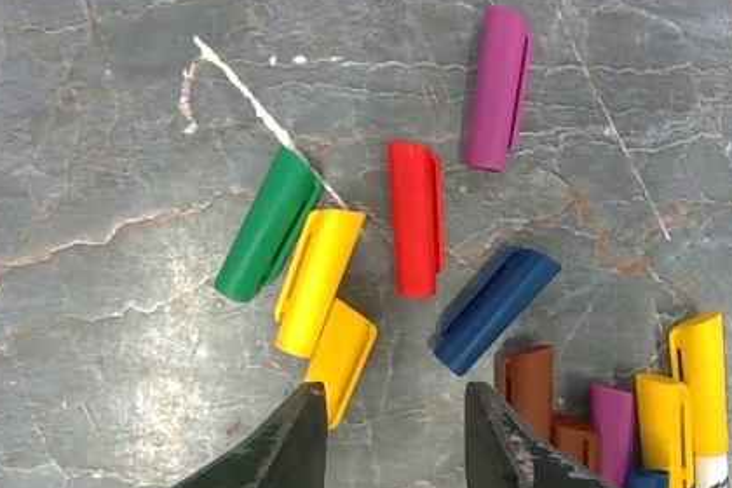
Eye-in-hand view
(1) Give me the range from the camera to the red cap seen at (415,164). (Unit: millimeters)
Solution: 178 millimeters
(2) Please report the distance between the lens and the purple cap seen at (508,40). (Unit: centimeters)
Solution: 17.7 centimeters
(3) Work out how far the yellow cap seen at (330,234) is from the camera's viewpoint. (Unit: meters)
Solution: 0.178 meters
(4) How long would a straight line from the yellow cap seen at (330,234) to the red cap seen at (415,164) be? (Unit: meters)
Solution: 0.029 meters
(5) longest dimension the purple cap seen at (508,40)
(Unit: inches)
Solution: 1.6 inches
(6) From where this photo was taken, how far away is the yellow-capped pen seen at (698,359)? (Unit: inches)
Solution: 7.7 inches
